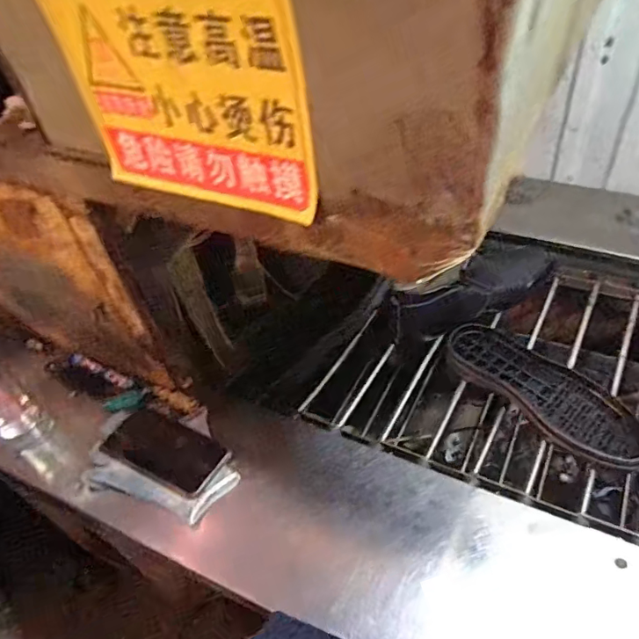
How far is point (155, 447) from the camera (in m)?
0.661
